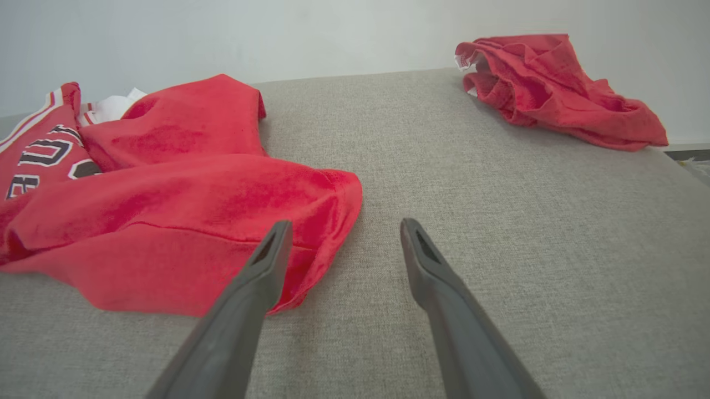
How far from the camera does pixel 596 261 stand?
0.15 meters

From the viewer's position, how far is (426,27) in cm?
50.0

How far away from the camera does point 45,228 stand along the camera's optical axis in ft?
0.45

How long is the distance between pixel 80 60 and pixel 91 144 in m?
0.53

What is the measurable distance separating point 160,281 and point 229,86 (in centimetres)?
18.3

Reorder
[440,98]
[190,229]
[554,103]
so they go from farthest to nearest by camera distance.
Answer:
[440,98] > [554,103] > [190,229]

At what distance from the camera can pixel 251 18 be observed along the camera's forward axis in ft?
1.58

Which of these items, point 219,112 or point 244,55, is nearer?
point 219,112

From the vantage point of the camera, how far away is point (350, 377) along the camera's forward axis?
0.12 m

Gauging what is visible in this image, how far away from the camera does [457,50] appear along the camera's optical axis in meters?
0.29

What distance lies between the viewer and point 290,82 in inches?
14.59

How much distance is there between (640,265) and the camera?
0.15 m

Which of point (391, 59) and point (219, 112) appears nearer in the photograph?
point (219, 112)

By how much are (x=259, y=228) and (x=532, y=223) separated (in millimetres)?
165

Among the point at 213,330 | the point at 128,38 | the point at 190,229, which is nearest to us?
the point at 213,330

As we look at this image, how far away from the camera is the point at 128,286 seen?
0.13 meters

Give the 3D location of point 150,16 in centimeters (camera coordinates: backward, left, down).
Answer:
(-47.1, 36.6, -36.6)

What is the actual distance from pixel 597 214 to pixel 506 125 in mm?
113

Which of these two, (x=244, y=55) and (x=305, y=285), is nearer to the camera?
(x=305, y=285)

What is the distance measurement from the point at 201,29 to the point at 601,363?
0.68 metres

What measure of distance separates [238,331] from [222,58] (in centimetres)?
61.4

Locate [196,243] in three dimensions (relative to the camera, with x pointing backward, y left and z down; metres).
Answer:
(-0.127, 0.074, 0.011)

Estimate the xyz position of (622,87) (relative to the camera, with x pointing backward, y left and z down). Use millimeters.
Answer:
(-584, -606, -300)
